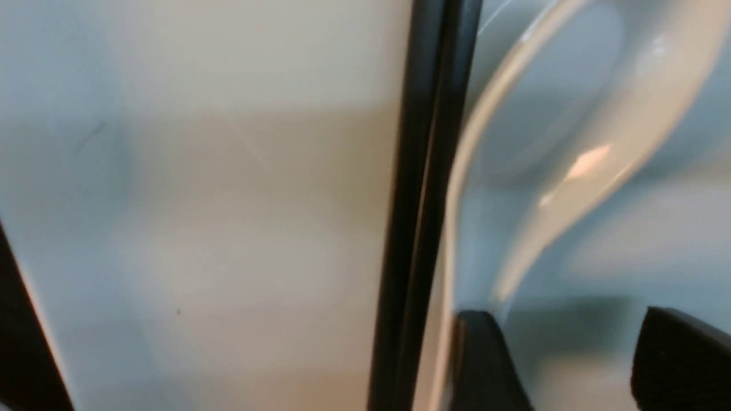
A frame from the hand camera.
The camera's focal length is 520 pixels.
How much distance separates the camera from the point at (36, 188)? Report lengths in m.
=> 0.131 meters
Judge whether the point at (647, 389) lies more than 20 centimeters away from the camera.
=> no
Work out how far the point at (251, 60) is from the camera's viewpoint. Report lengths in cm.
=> 12.0 centimeters
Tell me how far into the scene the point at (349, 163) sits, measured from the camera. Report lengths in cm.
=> 12.8 centimeters
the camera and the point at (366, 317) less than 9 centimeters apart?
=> no
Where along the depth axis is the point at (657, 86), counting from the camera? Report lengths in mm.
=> 114 millimeters
